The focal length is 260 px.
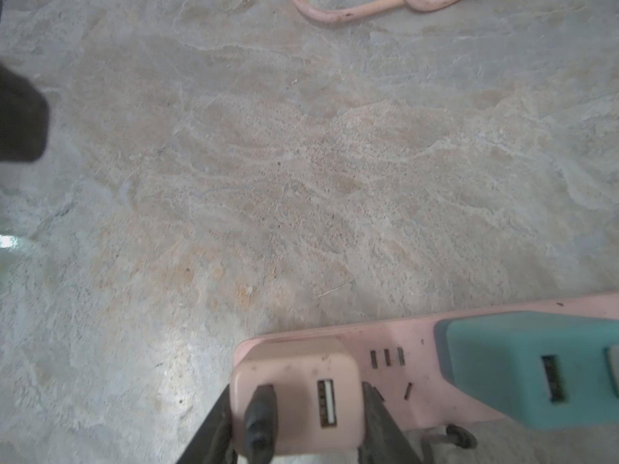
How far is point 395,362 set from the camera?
0.444ft

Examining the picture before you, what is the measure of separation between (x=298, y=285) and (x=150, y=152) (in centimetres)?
14.7

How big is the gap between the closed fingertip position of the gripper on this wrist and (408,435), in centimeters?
8.3

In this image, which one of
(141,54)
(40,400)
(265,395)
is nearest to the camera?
(265,395)

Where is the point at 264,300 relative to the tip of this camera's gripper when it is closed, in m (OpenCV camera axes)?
(-0.023, -0.015, 0.066)

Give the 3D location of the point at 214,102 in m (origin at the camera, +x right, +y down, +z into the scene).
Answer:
(-0.077, -0.096, 0.210)

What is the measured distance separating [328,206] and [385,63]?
127mm

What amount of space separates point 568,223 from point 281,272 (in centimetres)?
18.6

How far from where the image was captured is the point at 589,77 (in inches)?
8.39

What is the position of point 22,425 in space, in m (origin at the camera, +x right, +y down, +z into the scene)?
(-0.165, 0.103, 0.134)

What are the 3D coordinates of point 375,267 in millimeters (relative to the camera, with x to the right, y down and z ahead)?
(41, 22, 165)

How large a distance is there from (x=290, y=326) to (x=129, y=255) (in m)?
0.117

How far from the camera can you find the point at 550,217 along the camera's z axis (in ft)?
0.582

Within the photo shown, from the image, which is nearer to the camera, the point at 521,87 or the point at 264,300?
the point at 264,300

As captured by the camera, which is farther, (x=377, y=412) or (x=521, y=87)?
(x=521, y=87)

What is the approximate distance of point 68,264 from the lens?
0.543 feet

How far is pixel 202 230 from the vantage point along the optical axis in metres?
0.174

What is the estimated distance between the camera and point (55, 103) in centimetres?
21.1

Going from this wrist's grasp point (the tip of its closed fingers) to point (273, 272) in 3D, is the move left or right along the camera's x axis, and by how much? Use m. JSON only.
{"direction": "left", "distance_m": 0.019}

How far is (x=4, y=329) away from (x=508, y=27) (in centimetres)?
42.0

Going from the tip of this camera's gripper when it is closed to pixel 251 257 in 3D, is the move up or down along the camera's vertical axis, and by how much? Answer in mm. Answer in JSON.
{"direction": "up", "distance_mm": 40}

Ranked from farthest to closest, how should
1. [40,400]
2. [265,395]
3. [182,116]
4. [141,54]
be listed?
[141,54] > [182,116] > [40,400] > [265,395]

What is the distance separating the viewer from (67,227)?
0.175 meters

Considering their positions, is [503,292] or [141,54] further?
[141,54]

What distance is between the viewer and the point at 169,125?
203mm

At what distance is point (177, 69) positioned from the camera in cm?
22.2

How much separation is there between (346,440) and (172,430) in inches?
4.50
